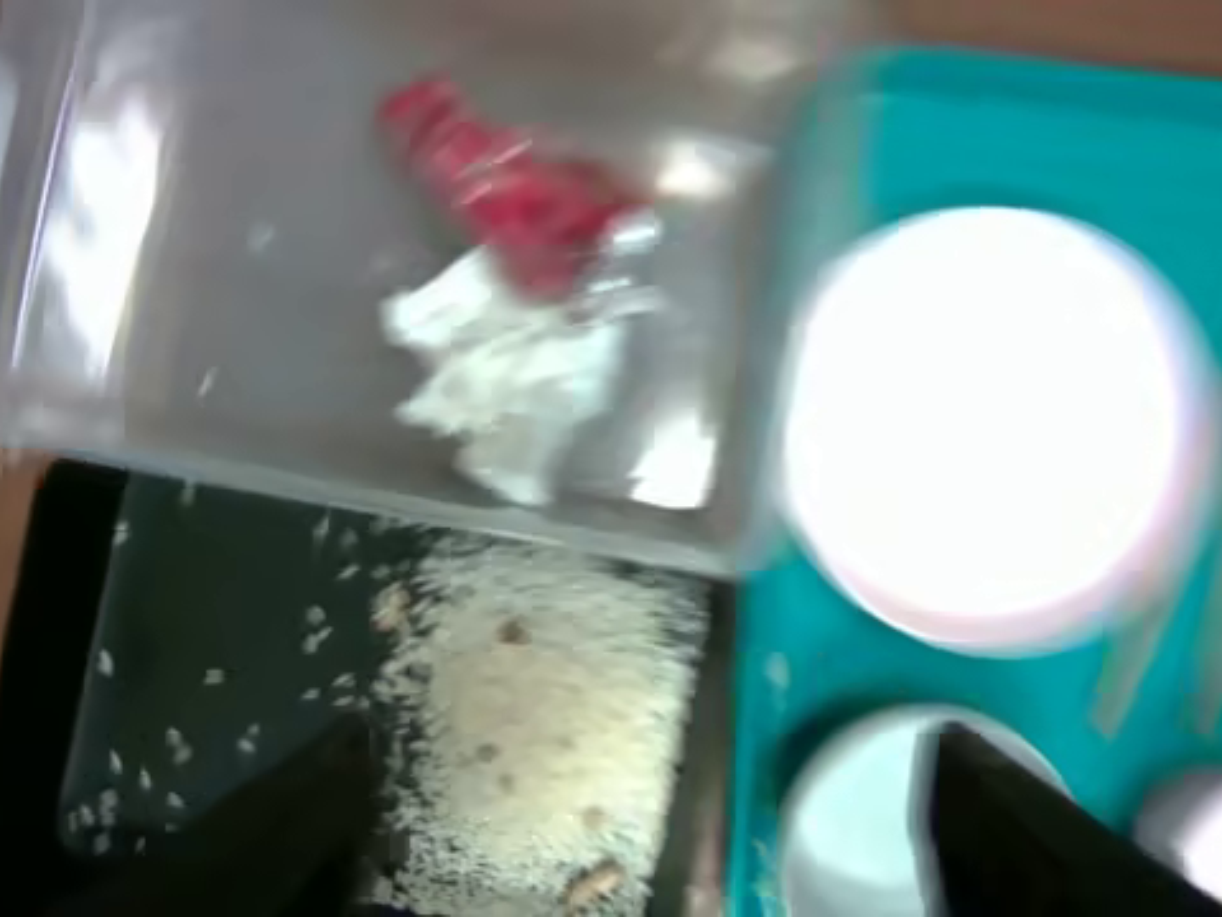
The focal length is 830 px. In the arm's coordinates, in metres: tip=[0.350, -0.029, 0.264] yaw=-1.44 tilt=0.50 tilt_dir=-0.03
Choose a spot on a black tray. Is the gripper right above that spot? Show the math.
Black tray: at (24, 864)
Going straight down, the gripper lands at: (600, 562)
Gap right in the image ≈ -0.227 m
Gap up in the image ≈ -0.120 m
Image right, in the arm's axes = (cos(yaw), sin(yaw)) = (cos(-1.44), sin(-1.44)) = (0.130, -0.991)
Image up, in the arm's axes = (-sin(yaw), cos(yaw)) = (0.991, 0.130)
Move = gap right × image right + gap up × image up = -0.227 × (0.130, -0.991) + (-0.120) × (0.991, 0.130) = (-0.148, 0.209) m
New position = tip + move = (0.350, -0.029) + (-0.148, 0.209) = (0.202, 0.180) m
Distance to move = √((-0.148)² + 0.209²) = 0.256 m
Lined up (within 0.02 m)? 0.256 ≥ 0.02, so no
